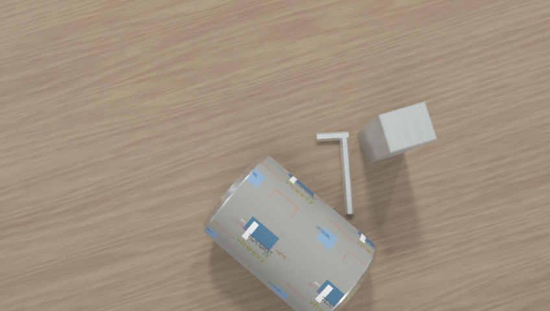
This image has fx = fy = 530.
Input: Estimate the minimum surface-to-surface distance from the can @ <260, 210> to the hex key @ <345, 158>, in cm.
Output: 1.7
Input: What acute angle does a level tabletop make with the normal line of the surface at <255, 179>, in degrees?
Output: 64
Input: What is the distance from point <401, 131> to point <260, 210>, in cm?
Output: 10.7
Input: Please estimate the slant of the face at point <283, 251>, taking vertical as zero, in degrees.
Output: 77
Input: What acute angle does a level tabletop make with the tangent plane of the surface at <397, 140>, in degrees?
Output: 0
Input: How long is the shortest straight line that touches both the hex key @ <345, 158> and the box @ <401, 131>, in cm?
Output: 0.8
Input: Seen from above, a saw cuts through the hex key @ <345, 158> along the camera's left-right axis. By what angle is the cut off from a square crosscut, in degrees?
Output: 4
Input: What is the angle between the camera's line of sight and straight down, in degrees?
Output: 5
